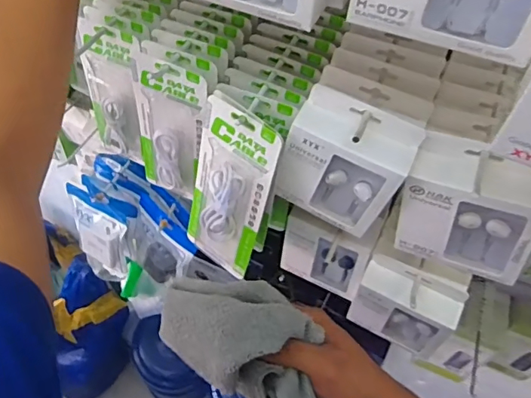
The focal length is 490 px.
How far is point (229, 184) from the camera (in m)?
0.45
